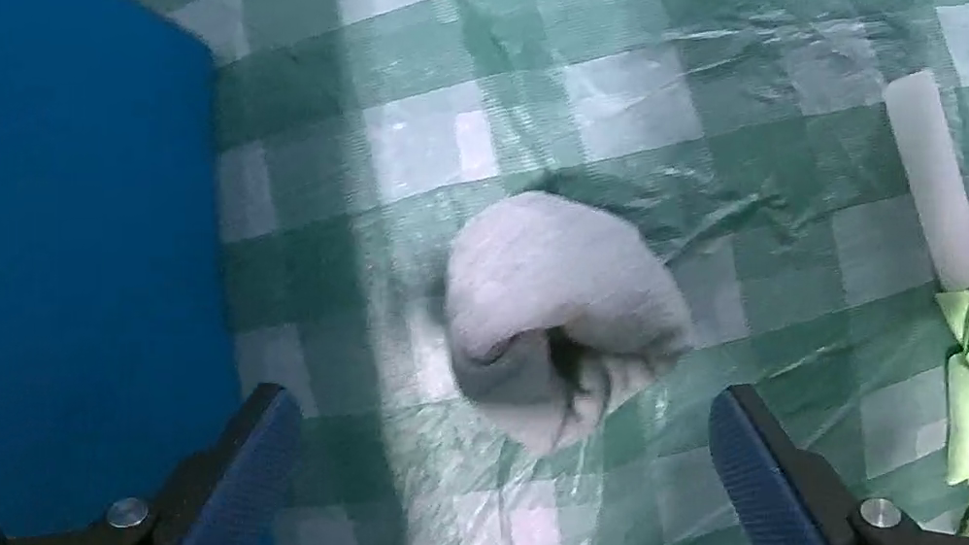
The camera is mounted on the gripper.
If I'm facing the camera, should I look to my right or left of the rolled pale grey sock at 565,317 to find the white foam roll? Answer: left
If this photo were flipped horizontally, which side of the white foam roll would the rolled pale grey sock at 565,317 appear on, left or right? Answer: right
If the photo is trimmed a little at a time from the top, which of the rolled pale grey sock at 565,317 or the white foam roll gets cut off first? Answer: the white foam roll
